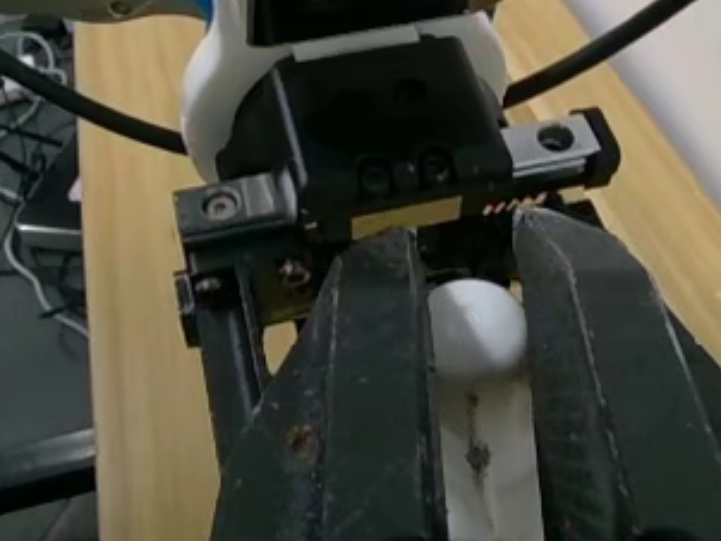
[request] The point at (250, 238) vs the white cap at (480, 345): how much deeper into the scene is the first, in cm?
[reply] 6.1 cm
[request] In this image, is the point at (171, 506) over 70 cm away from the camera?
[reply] no
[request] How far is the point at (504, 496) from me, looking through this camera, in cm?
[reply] 10.7 cm
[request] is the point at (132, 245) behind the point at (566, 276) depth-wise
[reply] yes
